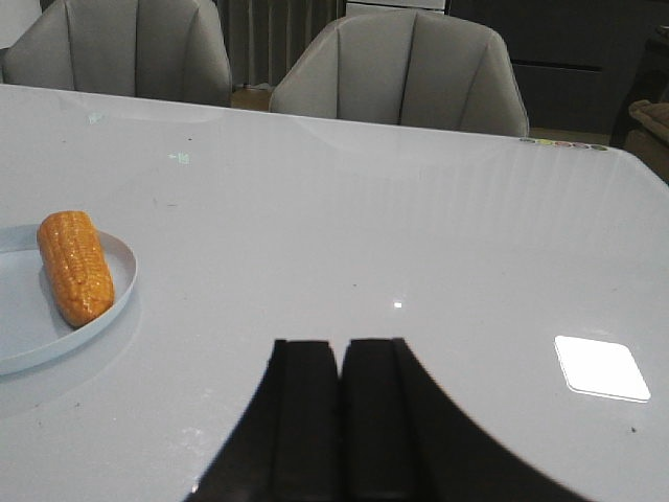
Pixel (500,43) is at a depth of 98.0cm.
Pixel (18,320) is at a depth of 38.3cm.
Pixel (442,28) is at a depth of 100.5cm.
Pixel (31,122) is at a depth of 77.5cm.
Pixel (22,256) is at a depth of 45.5cm.
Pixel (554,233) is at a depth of 56.4cm.
